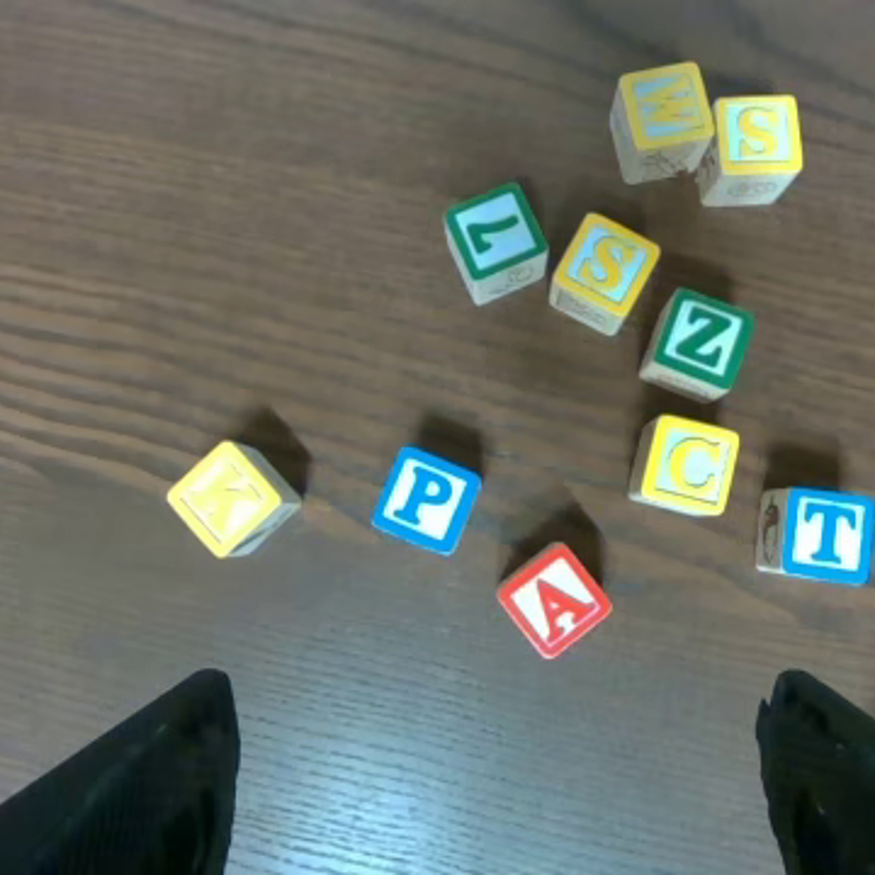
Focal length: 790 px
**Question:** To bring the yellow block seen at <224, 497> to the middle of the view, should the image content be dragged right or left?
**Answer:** Right.

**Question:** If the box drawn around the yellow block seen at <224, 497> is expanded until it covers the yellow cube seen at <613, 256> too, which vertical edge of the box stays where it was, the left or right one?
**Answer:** Left.

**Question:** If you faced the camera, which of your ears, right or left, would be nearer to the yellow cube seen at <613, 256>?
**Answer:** Left.

